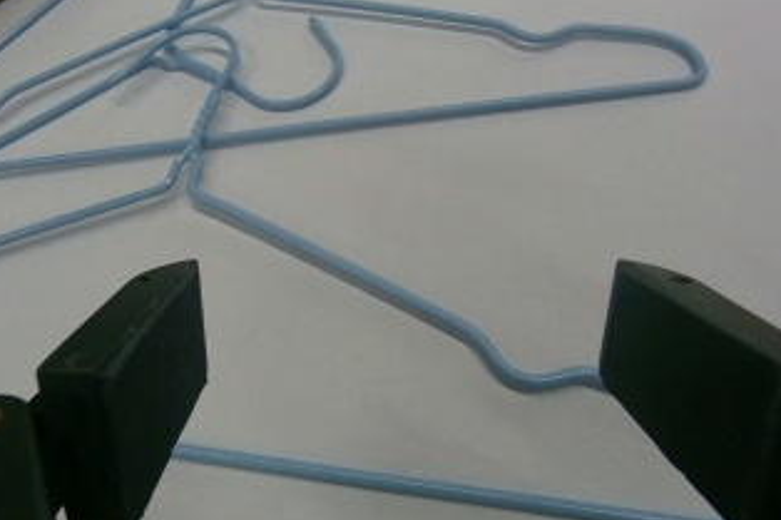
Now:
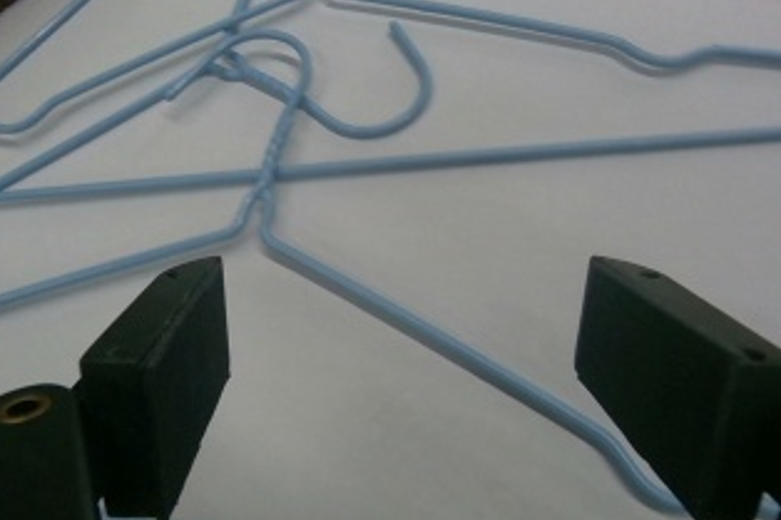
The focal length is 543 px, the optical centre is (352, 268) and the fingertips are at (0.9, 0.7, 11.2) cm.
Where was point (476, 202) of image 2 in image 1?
[376, 157]
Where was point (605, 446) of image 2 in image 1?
[474, 342]
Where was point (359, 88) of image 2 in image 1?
[281, 71]
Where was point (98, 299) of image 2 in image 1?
[45, 253]
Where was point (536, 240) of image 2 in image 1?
[426, 184]
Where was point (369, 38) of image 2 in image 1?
[292, 31]
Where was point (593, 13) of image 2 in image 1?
[481, 3]
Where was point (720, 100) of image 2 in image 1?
[582, 67]
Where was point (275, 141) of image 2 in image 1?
[203, 114]
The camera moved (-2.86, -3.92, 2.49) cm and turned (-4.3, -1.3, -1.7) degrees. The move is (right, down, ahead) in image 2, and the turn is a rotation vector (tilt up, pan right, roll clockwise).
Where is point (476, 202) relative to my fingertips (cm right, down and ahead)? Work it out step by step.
Same point in image 1: (376, 157)
Lens distortion: small
Corrected for the turn = (376, 157) rotated by (4.3, 1.3, 1.7) degrees = (393, 115)
Disparity in y = 115 - 202 = -87 px
Pixels from centre = 115 - 268 = -153 px
Depth = (focal length * move down - pixels from centre * move ahead) / disparity = (543 * (-3.92) - (-153) * 2.49) / (-87) = (-2128.56 - (-380.97)) / (-87) = -1747.59 / (-87) = 20.1 cm
Right of the camera = (x - centre x) * depth / focal length = (476 - 352) * 20.1 / 543 = 4.6 cm
Down from the camera = (y - centre y) * depth / focal length = (202 - 268) * 20.1 / 543 = -2.4 cm
From the fingertips = (right, down, depth) - fingertips = (4.6, -2.4, 20.1) - (0.9, 0.7, 11.2) = (3.7, -3.1, 8.9) cm
Between the fingers? no
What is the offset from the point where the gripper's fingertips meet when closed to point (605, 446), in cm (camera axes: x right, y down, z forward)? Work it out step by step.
Same point in image 1: (474, 342)
Lens distortion: small
Corrected for the turn = (474, 342) rotated by (4.3, 1.3, 1.7) degrees = (484, 305)
Disparity in y = 305 - 446 = -141 px
Pixels from centre = 305 - 268 = 37 px
Depth = (focal length * move down - pixels from centre * move ahead) / disparity = (543 * (-3.92) - 37 * 2.49) / (-141) = (-2128.56 - 92.13) / (-141) = -2220.69 / (-141) = 15.7 cm
Right of the camera = (x - centre x) * depth / focal length = (605 - 352) * 15.7 / 543 = 7.3 cm
Down from the camera = (y - centre y) * depth / focal length = (446 - 268) * 15.7 / 543 = 5.1 cm
From the fingertips = (right, down, depth) - fingertips = (7.3, 5.1, 15.7) - (0.9, 0.7, 11.2) = (6.4, 4.4, 4.5) cm
Between the fingers? no
